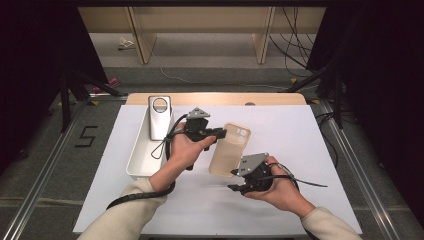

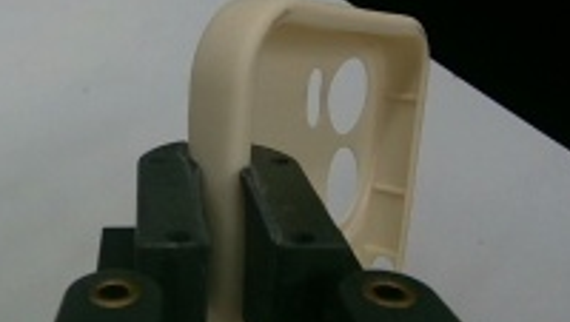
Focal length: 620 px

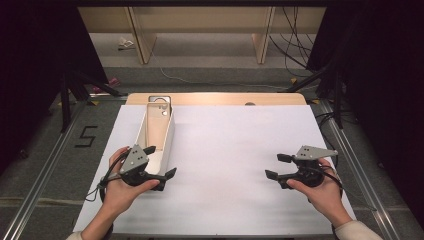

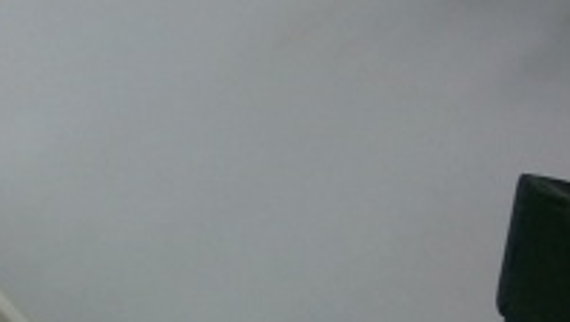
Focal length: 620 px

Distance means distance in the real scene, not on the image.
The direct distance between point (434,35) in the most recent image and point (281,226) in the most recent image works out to 7in.
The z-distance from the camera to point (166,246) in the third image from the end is 3in.
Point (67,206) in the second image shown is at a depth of 11in.
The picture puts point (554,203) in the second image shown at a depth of 17in.
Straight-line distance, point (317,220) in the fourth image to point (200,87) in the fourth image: 4in.
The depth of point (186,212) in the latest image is 11in.
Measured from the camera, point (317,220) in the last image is 11in away.
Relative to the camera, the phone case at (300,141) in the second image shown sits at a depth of 7in.
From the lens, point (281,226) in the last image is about 11in away.
